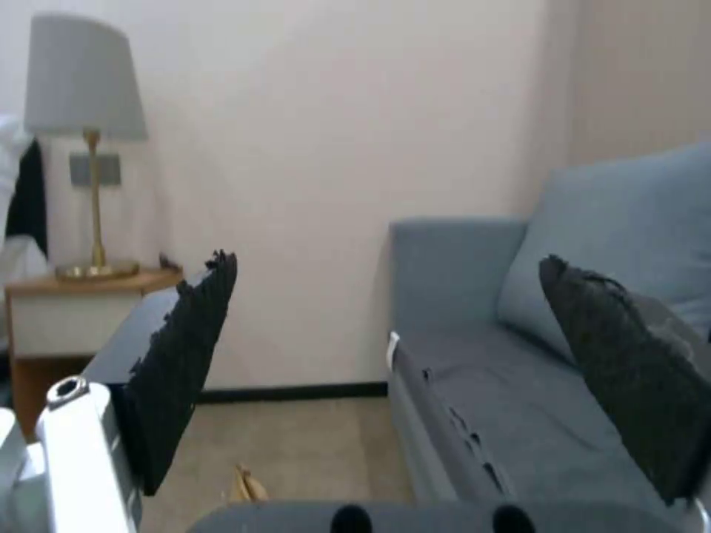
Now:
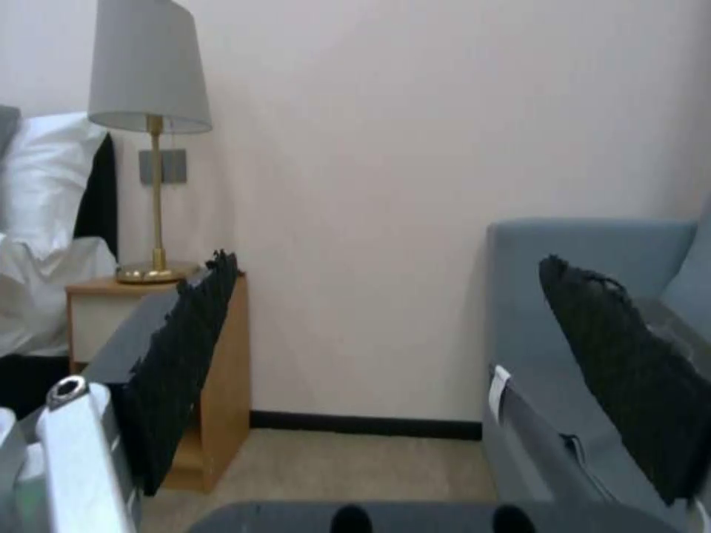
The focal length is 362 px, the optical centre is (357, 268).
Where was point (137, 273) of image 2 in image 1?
[78, 271]
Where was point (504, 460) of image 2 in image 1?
[397, 402]
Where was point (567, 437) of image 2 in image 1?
[424, 372]
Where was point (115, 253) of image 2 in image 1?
[46, 252]
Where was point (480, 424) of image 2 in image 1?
[386, 383]
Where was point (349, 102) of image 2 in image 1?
[274, 118]
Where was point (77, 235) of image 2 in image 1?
[8, 236]
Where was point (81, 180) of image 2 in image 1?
[8, 183]
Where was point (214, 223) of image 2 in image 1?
[149, 222]
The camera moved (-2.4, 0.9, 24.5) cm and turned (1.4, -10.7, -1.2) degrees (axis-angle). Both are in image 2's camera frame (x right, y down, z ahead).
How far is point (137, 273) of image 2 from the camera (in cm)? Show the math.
Same point in image 1: (78, 271)
Lens distortion: small
Corrected for the turn = (78, 271) rotated by (-1.4, 10.7, 1.2) degrees = (173, 275)
Parallax in x = 173 - 137 = 36 px
Pixels from centre = 173 - 357 = -184 px
Depth = (focal length * move right - pixels from centre * move ahead) / parallax = (362 * (-2.4) - (-184) * 24.5) / 36 = (-868.8 - (-4508)) / 36 = 3639.2 / 36 = 101.1 cm
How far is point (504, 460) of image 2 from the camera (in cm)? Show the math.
Same point in image 1: (397, 402)
Lens distortion: small, but non-square pixels can throw off triangulation
Depth by eye: about 89.1 cm
